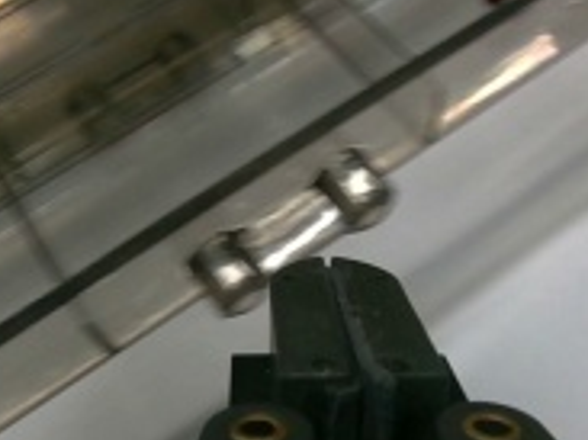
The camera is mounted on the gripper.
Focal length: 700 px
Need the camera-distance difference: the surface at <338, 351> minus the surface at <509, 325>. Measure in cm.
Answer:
-6.9
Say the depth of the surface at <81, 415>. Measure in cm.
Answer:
14.7
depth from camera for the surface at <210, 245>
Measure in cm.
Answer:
9.5
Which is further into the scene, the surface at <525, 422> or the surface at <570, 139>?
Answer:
surface at <570, 139>
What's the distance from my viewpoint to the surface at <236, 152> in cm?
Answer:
18.1
